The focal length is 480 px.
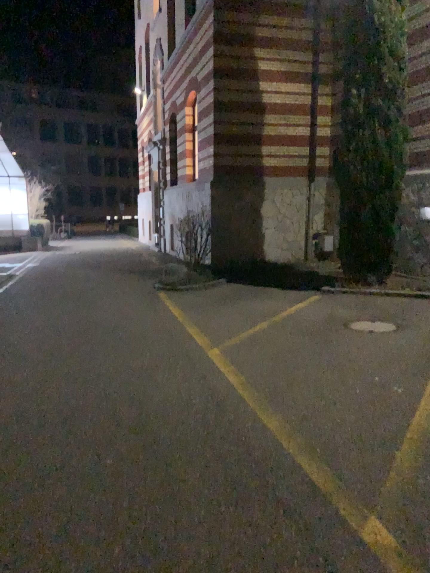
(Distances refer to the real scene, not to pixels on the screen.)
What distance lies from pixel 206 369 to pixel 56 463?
76.3 inches

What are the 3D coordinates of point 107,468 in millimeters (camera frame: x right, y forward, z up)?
(-654, 2928, -1152)

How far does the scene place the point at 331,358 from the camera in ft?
16.1

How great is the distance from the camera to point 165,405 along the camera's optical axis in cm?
386

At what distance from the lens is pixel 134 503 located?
8.39 feet

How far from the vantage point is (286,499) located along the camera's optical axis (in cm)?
256

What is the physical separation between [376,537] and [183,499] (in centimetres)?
99

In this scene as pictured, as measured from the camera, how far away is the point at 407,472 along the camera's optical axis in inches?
109

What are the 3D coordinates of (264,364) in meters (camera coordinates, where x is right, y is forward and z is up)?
(0.50, 4.78, -0.85)

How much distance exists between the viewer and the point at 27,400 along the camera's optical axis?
402 centimetres

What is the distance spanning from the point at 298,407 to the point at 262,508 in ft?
4.40

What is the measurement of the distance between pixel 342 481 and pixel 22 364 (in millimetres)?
3486

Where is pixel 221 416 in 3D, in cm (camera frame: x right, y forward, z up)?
(6, 363, -104)

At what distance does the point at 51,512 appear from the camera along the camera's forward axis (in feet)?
8.20

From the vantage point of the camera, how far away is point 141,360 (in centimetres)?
497

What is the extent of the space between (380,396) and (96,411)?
7.53 feet

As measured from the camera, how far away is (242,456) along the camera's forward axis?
303cm
